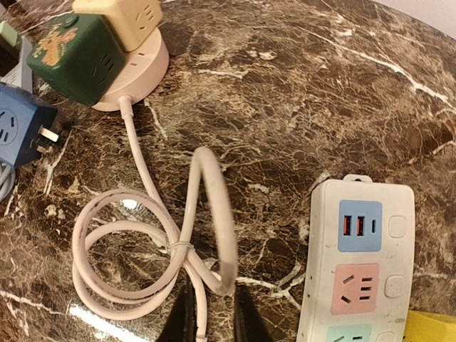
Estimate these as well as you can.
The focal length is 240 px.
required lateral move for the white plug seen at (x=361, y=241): Right
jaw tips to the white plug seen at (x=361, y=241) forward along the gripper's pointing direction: 0.04 meters
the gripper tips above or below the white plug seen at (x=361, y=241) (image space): Below
